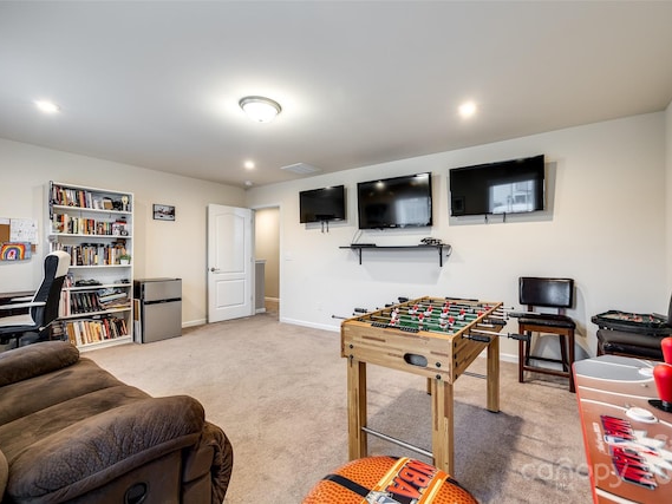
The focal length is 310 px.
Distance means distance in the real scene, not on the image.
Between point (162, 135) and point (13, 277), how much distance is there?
2.40m

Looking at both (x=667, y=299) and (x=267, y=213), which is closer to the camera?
(x=667, y=299)

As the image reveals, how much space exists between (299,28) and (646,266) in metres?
3.50

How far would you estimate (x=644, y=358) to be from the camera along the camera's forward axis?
2.03m

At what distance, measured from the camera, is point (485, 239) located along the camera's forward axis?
350cm

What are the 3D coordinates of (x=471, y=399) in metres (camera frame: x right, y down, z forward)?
(1.15, 1.24, 2.51)

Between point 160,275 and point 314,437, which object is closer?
point 314,437

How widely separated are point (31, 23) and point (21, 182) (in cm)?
278

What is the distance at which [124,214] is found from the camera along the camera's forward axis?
439 cm

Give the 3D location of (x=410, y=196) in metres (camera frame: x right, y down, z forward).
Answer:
(0.98, -0.72, 3.93)

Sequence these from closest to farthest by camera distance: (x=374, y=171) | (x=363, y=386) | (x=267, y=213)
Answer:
(x=363, y=386) → (x=374, y=171) → (x=267, y=213)

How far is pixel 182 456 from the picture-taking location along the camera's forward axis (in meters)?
1.14

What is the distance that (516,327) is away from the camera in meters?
3.25

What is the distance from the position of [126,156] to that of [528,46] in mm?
4607

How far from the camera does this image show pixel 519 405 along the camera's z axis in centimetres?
238

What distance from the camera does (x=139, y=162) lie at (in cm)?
448

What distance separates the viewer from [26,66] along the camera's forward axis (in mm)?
2241

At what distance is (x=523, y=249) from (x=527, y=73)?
182 cm

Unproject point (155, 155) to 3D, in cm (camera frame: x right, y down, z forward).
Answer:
(-234, -126, 414)

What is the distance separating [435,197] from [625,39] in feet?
7.28

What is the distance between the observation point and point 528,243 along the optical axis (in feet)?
10.6

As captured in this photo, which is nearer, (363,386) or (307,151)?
(363,386)

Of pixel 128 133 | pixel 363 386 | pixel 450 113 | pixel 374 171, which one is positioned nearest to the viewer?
pixel 363 386
